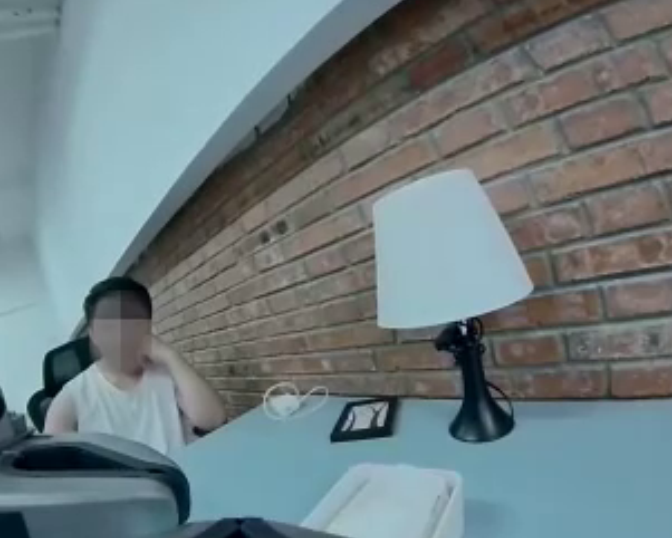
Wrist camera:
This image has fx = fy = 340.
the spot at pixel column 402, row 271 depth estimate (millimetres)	448
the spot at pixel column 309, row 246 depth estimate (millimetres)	803
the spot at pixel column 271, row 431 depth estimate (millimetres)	675
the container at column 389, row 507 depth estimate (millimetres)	289
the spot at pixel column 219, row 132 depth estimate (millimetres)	736
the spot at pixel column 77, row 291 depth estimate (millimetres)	2095
